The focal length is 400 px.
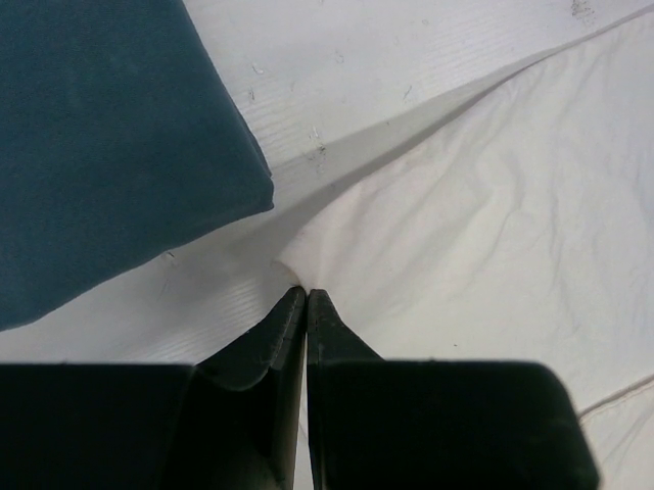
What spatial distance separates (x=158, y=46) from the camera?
13.7 cm

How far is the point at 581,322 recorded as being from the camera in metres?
0.290

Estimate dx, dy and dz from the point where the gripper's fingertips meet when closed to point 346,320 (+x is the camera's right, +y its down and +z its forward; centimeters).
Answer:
(2.0, 2.3, 8.4)

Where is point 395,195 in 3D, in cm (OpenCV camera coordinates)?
(4.2, -3.2, 22.9)

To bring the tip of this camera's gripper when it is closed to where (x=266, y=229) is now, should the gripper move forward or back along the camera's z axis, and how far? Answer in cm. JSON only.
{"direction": "forward", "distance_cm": 6.1}

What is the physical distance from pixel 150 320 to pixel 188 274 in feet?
0.098

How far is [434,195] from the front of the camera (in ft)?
0.777

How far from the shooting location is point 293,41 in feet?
0.651

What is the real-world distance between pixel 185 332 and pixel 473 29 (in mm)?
232

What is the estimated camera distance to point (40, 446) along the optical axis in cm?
3.0

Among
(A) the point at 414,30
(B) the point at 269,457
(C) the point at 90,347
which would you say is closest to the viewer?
(B) the point at 269,457

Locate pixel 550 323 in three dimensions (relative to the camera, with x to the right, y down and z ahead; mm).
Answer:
(162, 51, 282)

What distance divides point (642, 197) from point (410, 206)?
189mm

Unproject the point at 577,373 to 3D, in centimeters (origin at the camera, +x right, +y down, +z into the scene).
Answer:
(19.3, 9.2, 29.9)

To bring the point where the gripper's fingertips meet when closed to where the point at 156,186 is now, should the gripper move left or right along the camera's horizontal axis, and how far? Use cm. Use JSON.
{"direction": "left", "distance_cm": 5.5}

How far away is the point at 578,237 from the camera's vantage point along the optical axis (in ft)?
0.904

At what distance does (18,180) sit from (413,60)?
19.3 cm

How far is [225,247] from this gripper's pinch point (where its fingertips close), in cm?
7.5

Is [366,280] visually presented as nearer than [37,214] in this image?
No

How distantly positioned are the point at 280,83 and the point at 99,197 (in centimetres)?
10.6

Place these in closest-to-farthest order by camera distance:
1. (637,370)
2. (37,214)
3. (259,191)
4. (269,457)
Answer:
(269,457), (37,214), (259,191), (637,370)

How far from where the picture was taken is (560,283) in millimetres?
278

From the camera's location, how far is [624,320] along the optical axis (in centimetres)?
30.4

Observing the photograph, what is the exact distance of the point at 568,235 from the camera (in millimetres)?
273

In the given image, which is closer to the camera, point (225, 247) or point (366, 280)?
point (225, 247)

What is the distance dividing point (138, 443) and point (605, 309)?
13.78 inches

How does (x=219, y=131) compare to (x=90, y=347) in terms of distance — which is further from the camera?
(x=90, y=347)
